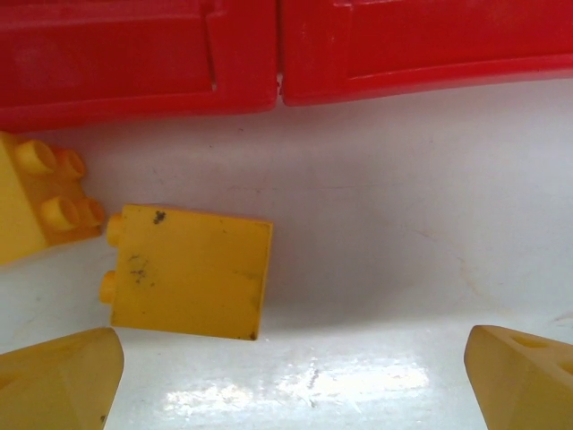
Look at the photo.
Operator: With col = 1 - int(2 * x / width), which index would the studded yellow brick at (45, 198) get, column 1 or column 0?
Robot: Column 1
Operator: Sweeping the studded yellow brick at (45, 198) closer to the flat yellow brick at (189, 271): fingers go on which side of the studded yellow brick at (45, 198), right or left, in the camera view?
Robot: Left
